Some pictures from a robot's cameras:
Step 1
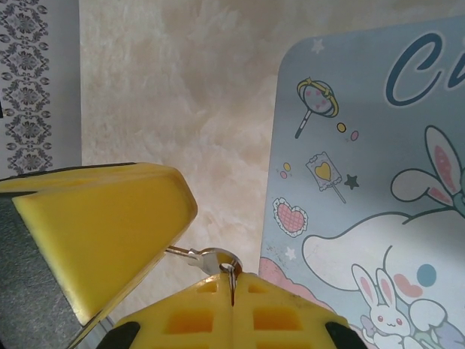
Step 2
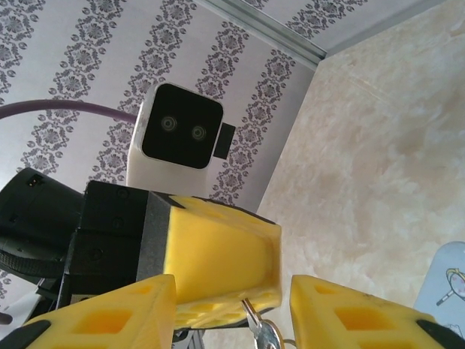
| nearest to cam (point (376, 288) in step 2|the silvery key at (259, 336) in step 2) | silvery key at (259, 336) in step 2 |
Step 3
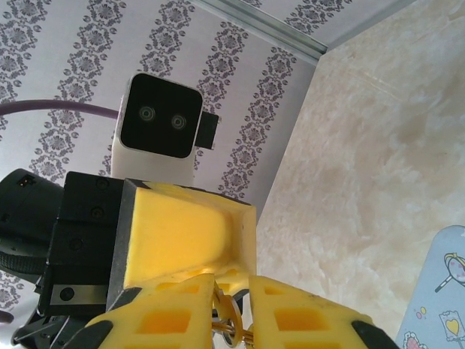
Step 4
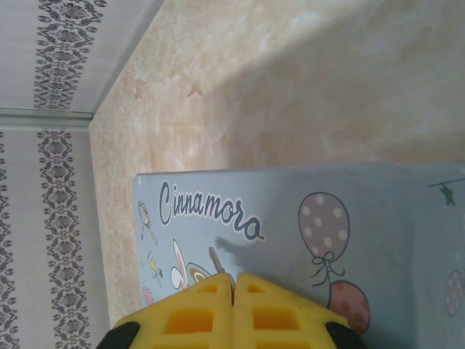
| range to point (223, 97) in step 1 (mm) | 270 |
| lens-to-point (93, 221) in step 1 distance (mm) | 71 |
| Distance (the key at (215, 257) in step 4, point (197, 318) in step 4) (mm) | 40 |
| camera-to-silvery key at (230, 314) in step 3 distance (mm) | 88 |
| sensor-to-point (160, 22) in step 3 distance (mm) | 649 |
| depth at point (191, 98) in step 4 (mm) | 277 |
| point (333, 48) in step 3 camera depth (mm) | 648 |
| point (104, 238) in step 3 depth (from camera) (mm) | 145 |
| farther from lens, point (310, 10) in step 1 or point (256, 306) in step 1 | point (310, 10) in step 1 |
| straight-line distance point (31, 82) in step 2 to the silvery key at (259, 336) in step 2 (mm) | 691 |
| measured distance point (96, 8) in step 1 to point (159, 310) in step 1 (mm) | 510 |
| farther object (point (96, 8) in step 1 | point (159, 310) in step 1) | point (96, 8) in step 1 |
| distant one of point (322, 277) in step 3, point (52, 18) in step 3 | point (52, 18) in step 3 |
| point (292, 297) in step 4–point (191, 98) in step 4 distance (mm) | 233 |
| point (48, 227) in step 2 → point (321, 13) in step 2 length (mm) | 607 |
